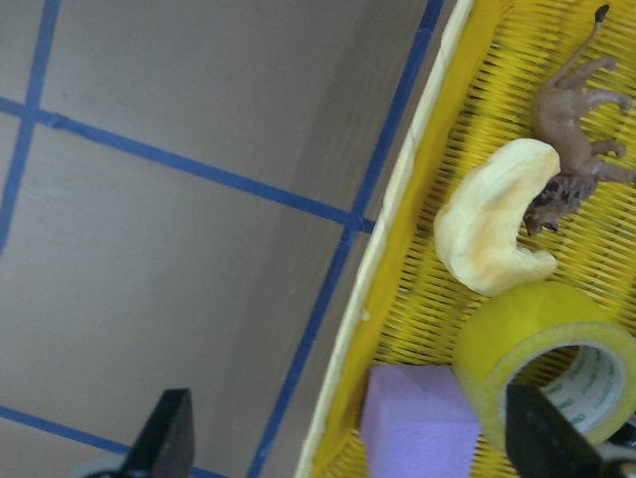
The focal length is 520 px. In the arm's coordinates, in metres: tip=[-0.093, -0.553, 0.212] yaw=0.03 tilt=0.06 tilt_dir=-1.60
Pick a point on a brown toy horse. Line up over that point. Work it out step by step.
Brown toy horse: at (577, 139)
Going straight down, the gripper lands at: (327, 245)
Offset right in the image: about 0.152 m
Offset up in the image: about 0.073 m
Image right, in the arm's axes = (cos(yaw), sin(yaw)) = (cos(0.03), sin(0.03)) = (1.000, 0.030)
Image up, in the arm's axes = (-sin(yaw), cos(yaw)) = (-0.030, 1.000)
Move = offset right * image right + offset up * image up = 0.152 * (1.000, 0.030) + 0.073 * (-0.030, 1.000) = (0.150, 0.078) m
Goal = tip + move = (-0.093, -0.553) + (0.150, 0.078) = (0.057, -0.475) m
Distance to move = sqrt(0.150^2 + 0.078^2) = 0.169 m
Lined up already (within 0.02 m)? 0.169 >= 0.02, so no
